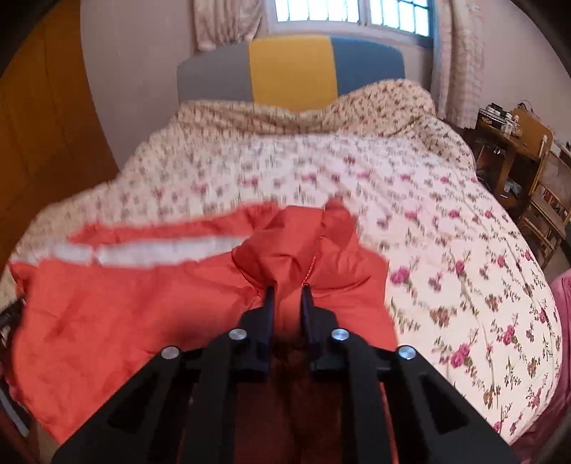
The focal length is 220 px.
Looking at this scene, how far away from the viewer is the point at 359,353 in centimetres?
6.4

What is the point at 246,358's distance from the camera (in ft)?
0.218

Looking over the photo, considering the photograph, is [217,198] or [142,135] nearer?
[217,198]

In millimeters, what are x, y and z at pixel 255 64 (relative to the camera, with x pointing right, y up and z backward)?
(-140, 797, -762)

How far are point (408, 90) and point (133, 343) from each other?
122.8 cm

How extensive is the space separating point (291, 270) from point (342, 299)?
3.8 cm

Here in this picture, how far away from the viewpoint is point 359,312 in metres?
0.121

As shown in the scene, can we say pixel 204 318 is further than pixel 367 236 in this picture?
No

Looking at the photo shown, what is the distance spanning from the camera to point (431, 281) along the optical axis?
8.51 inches

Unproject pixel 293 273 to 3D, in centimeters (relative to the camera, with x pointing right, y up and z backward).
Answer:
(0.4, -2.0, -12.8)

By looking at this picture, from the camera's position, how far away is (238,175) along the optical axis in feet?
1.326

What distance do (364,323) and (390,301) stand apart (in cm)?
11.5

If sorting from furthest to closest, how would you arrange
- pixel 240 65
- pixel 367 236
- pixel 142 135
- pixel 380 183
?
pixel 142 135 → pixel 240 65 → pixel 380 183 → pixel 367 236

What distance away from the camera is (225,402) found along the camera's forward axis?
0.046 metres

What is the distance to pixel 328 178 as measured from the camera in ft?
1.219

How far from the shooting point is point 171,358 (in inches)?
2.37

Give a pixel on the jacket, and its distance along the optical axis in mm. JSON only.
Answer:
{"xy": [125, 303], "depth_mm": 149}

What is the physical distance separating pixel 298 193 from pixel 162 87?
1.414 meters
